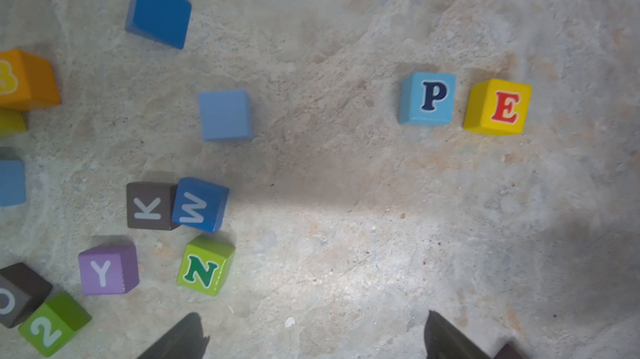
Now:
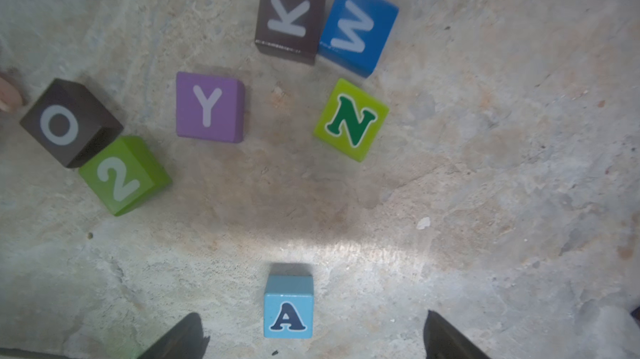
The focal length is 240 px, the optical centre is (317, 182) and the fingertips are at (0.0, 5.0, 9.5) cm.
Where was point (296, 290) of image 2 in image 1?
out of view
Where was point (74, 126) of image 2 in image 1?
[12, 300]
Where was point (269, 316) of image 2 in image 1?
out of view
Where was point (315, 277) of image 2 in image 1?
out of view
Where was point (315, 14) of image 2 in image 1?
[166, 203]
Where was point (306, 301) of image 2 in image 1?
out of view
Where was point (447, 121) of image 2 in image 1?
[288, 246]
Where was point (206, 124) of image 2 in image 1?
[103, 285]
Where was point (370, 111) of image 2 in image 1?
[213, 262]
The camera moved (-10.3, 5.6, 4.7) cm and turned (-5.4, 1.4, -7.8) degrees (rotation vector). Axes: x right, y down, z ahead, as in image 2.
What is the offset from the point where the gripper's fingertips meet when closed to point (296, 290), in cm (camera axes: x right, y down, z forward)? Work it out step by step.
In image 1: out of view, so can't triangulate
Depth: about 13.8 cm
Right of the camera: about -1.2 cm
Down from the camera: about 5.8 cm
Offset = (right, down, depth) - fingertips = (-1.2, 5.8, 13.8) - (0.0, 5.0, 9.5) = (-1.2, 0.8, 4.3) cm
Between the fingers? no
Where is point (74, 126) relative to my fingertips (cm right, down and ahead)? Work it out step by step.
In image 1: (12, 300)
Lens distortion: small, but non-square pixels can throw off triangulation
Depth: about 11.6 cm
Right of the camera = (x - centre x) * depth / focal length = (74 - 317) * 11.6 / 240 = -11.7 cm
Down from the camera = (y - centre y) * depth / focal length = (126 - 182) * 11.6 / 240 = -2.7 cm
Offset = (right, down, depth) - fingertips = (-11.7, -2.7, 11.6) - (0.0, 5.0, 9.5) = (-11.7, -7.7, 2.1) cm
Between the fingers? no
